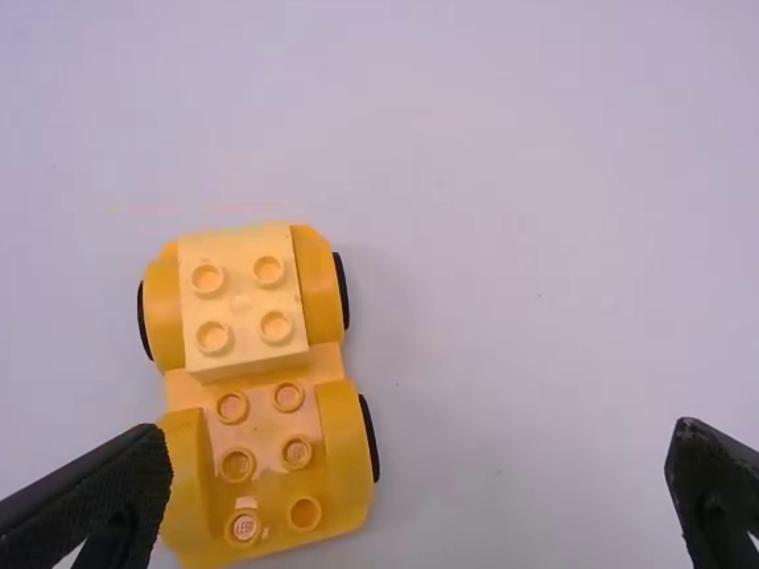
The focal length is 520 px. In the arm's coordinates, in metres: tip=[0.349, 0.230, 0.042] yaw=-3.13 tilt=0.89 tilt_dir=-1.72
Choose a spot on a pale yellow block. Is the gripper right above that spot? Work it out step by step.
Pale yellow block: at (240, 288)
Going straight down, the gripper lands at: (382, 465)
Error right in the picture ~ -0.040 m
Error up in the picture ~ 0.044 m
Picture right, in the arm's axes = (cos(yaw), sin(yaw)) = (cos(-3.13), sin(-3.13)) = (-1.000, -0.012)
Picture up, in the arm's axes = (-sin(yaw), cos(yaw)) = (0.012, -1.000)
Move = error right * picture right + error up * picture up = -0.040 * (-1.000, -0.012) + 0.044 * (0.012, -1.000) = (0.041, -0.044) m
Target = tip + move = (0.349, 0.230) + (0.041, -0.044) = (0.390, 0.186) m
Length of the move = sqrt(0.041**2 + (-0.044)**2) = 0.060 m
Lined up (within 0.02 m)? 0.060 >= 0.02, so no
